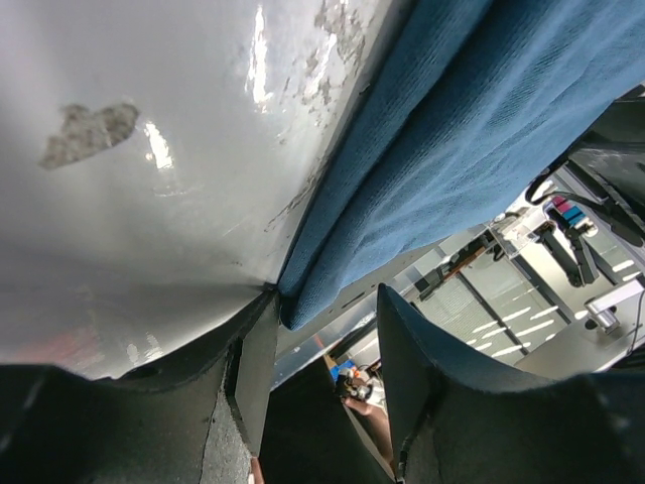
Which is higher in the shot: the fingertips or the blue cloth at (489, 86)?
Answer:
the blue cloth at (489, 86)
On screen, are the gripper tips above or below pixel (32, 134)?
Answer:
below
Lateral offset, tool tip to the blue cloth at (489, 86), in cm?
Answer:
3 centimetres right
